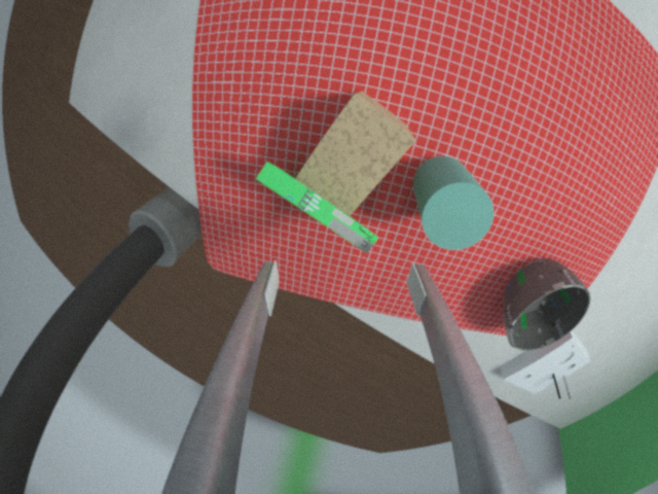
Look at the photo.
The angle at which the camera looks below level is 53°.
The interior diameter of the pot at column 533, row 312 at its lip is 10.3 centimetres.
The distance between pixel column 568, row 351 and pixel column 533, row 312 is 14.2 centimetres.
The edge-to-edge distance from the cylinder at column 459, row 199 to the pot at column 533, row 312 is 10.7 centimetres.
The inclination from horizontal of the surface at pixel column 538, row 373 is 0°.
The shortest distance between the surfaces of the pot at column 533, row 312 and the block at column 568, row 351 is 8.6 centimetres.
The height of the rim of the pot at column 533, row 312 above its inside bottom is 5.1 centimetres.
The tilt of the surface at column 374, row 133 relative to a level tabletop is 0°.
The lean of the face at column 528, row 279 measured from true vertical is 12°.
